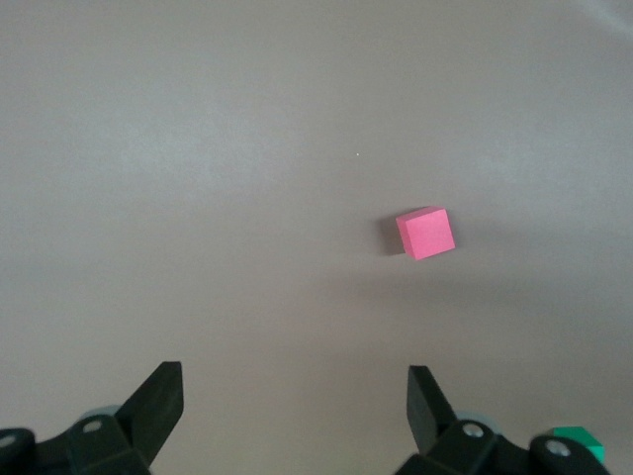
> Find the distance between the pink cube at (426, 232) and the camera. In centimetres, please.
54.2 cm
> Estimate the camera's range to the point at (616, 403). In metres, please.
0.651 m
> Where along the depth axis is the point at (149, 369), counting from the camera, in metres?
0.630 m
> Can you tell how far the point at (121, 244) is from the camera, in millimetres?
598 mm
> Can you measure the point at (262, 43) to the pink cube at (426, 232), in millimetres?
363 mm
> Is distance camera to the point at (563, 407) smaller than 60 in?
yes
